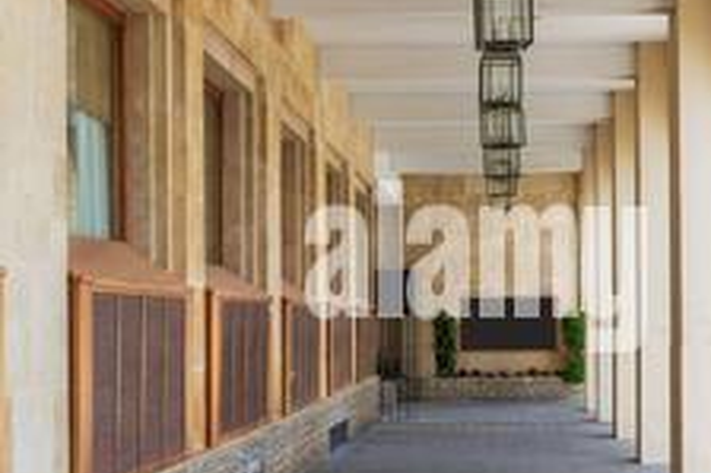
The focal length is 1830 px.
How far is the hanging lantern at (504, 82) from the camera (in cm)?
1237.5
